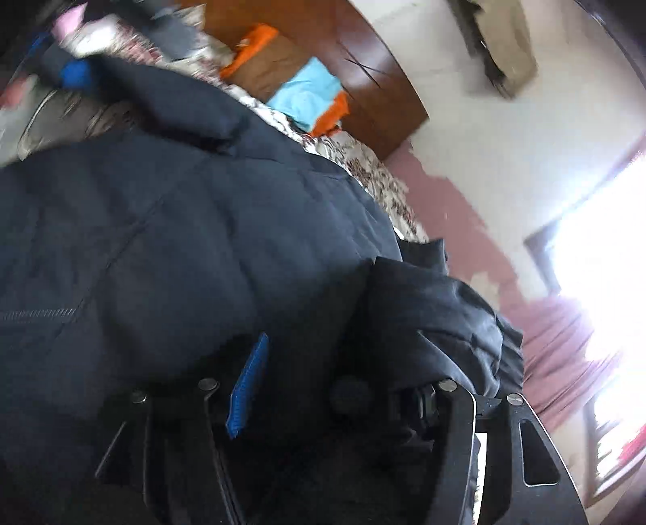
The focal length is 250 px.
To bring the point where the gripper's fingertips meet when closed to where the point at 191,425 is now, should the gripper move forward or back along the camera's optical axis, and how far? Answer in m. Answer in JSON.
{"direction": "back", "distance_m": 0.076}

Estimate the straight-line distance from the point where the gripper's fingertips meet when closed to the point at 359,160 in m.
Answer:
0.931

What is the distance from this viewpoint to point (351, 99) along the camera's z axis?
0.886 meters

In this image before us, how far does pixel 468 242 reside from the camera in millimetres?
1010

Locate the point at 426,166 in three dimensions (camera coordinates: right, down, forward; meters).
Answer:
(0.533, -0.572, 1.166)

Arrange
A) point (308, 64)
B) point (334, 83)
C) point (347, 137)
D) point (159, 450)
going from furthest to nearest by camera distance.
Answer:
point (347, 137), point (334, 83), point (308, 64), point (159, 450)

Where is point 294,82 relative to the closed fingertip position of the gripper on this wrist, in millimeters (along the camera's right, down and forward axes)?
(-93, -602, 450)

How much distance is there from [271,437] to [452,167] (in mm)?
1338

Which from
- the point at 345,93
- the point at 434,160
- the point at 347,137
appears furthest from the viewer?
the point at 434,160

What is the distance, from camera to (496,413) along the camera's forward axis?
6.3 centimetres

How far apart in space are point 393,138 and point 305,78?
747mm

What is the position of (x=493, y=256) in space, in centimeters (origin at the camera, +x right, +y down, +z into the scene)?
(73.8, -8.2, 93.1)

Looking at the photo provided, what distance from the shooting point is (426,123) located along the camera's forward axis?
1.165m

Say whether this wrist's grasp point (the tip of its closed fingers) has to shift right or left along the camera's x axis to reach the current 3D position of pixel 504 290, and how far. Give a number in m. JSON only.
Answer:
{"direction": "right", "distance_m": 0.767}

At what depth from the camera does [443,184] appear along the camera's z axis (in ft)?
3.625

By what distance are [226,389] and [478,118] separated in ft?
5.006

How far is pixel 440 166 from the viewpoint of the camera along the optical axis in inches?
44.03

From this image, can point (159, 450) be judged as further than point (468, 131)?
No

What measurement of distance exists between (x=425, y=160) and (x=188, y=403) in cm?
141.0

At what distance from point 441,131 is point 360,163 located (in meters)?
0.647

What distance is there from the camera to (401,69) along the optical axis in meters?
0.812

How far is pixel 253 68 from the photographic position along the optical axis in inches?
18.82

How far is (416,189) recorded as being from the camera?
1.193 m

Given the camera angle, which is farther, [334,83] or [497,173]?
[497,173]

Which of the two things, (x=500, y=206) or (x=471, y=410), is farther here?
(x=500, y=206)

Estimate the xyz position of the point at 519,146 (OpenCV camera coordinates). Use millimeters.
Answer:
(962, -638, 848)

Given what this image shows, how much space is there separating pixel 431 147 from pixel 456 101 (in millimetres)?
374
